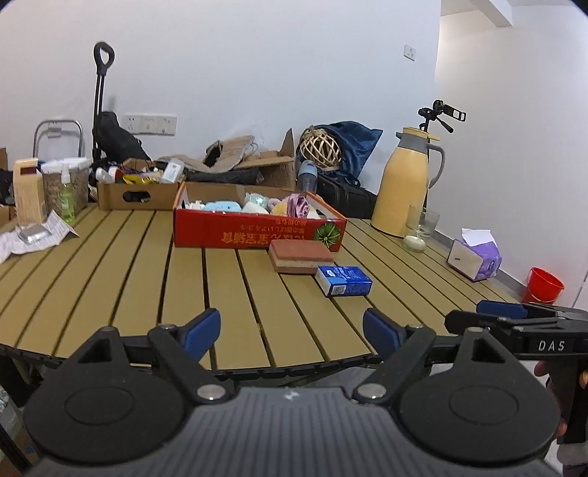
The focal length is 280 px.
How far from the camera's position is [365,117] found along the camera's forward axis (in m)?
1.294

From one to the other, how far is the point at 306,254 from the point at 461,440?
0.415 m

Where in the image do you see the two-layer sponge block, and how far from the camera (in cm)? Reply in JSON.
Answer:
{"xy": [300, 256], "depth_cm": 44.0}

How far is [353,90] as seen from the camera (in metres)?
1.216

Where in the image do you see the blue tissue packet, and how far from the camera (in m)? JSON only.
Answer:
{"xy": [344, 281], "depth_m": 0.394}

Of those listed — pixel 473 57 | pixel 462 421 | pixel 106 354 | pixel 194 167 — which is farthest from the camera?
pixel 473 57

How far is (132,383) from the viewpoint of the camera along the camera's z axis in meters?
0.055

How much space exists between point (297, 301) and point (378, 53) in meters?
1.428

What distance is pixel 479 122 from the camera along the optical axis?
1.804m

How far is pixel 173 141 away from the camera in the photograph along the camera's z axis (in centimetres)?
107.3

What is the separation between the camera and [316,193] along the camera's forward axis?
0.952 meters

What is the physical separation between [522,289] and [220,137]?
88.53 inches

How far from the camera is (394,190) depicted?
2.297ft

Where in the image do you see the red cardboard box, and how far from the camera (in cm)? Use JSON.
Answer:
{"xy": [257, 231], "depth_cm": 48.1}

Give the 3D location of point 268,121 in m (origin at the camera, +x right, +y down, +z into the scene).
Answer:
(-0.113, -0.566, 1.166)

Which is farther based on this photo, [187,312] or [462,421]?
[187,312]

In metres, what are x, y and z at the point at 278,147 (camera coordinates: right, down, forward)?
(-0.069, -0.454, 1.226)

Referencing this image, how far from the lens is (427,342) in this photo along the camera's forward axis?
3.26 inches

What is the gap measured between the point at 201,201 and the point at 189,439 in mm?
652

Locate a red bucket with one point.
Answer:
(546, 286)

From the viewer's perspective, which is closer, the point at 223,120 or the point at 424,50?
the point at 223,120
